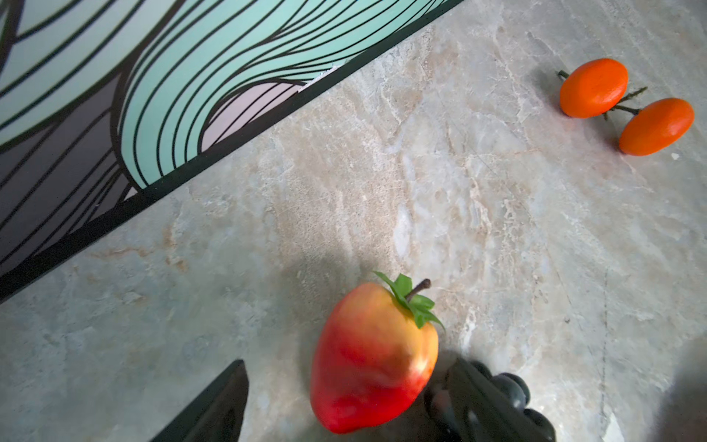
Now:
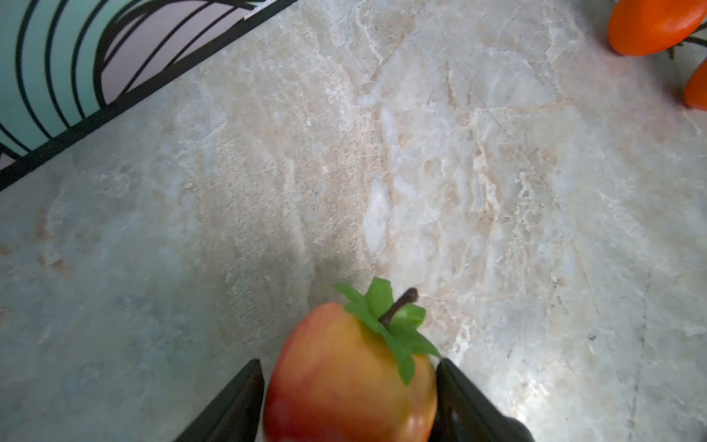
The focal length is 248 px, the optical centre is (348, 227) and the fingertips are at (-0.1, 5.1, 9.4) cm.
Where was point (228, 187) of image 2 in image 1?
[296, 210]
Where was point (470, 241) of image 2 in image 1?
[471, 248]
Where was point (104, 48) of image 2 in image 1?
[211, 115]
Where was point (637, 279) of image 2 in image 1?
[597, 277]
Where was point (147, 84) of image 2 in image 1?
[234, 138]
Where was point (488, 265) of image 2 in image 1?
[485, 266]
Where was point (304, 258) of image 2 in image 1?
[352, 261]
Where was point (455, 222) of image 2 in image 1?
[460, 235]
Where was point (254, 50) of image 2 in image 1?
[311, 115]
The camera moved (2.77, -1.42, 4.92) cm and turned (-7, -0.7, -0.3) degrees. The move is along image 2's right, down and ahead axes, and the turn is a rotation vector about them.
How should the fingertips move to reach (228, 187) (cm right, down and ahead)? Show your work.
Same point in image 1: (296, 210)
Lens distortion: small
Without the rotation = (296, 210) rotated by (7, 0.7, 0.3) degrees = (299, 179)
Parallax in x = 299 - 228 = 71 px
Pixels from centre = 299 - 348 = -49 px
Depth = (focal length * move right - pixels from centre * move ahead) / parallax = (248 * 2.77 - (-49) * 4.92) / 71 = (686.96 - (-241.08)) / 71 = 928.04 / 71 = 13.1 cm
Right of the camera = (x - centre x) * depth / focal length = (228 - 348) * 13.1 / 248 = -6.3 cm
Down from the camera = (y - centre y) * depth / focal length = (187 - 227) * 13.1 / 248 = -2.1 cm
From the fingertips = (right, down, depth) - fingertips = (-6.3, -2.1, 13.1) - (-0.1, 5.1, 9.4) = (-6.2, -7.2, 3.7) cm
Is that point where the fingertips would close? no
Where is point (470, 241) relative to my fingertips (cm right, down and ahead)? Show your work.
Same point in image 1: (471, 248)
Lens distortion: small
Without the rotation = (471, 248) rotated by (7, 0.7, 0.3) degrees = (474, 218)
Parallax in y = 218 - 241 = -23 px
Pixels from centre = 218 - 227 = -9 px
Depth = (focal length * move down - pixels from centre * move ahead) / parallax = (248 * (-1.42) - (-9) * 4.92) / (-23) = (-352.16 - (-44.28)) / (-23) = -307.88 / (-23) = 13.4 cm
Right of the camera = (x - centre x) * depth / focal length = (470 - 348) * 13.4 / 248 = 6.6 cm
Down from the camera = (y - centre y) * depth / focal length = (241 - 227) * 13.4 / 248 = 0.8 cm
From the fingertips = (right, down, depth) - fingertips = (6.6, 0.8, 13.4) - (-0.1, 5.1, 9.4) = (6.7, -4.3, 4.0) cm
Is that point where the fingertips would close? no
